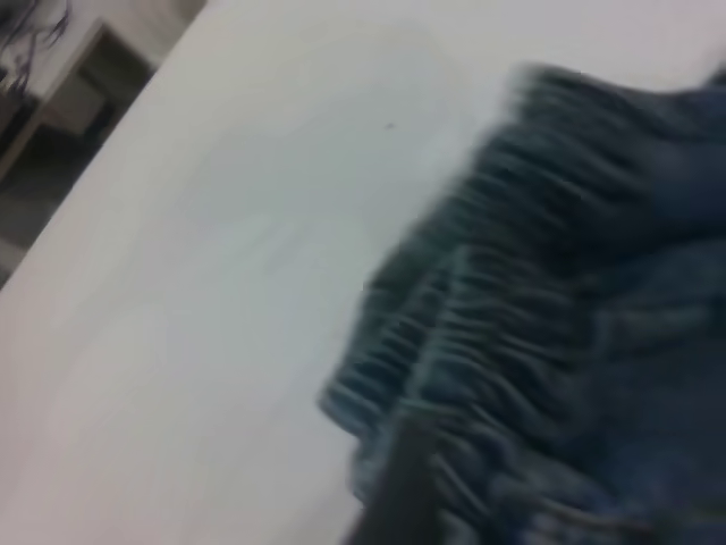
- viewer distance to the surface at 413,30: 0.410 m
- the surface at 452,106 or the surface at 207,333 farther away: The surface at 207,333
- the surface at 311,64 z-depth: 0.468 m
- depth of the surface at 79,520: 0.416 m
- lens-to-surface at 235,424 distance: 0.367 m
